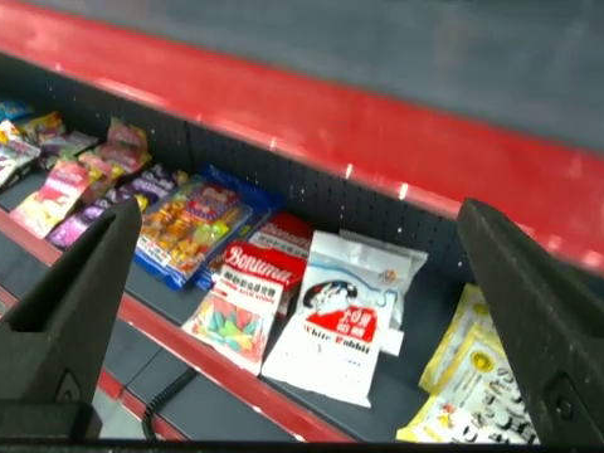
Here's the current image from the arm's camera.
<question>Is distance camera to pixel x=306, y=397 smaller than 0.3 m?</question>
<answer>no</answer>
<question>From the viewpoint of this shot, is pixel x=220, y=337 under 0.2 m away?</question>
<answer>no</answer>
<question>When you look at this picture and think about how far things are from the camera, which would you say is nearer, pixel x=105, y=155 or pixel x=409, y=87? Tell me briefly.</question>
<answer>Pixel x=409, y=87 is closer to the camera.</answer>
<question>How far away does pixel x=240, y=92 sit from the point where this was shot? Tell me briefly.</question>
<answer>Roughly 0.235 m from the viewpoint.</answer>
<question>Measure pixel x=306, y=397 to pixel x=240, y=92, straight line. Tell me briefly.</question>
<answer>They're about 0.400 m apart.</answer>
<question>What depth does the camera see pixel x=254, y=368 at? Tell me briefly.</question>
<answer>Maybe 0.532 m.</answer>
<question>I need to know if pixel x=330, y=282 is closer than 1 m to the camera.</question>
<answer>yes</answer>
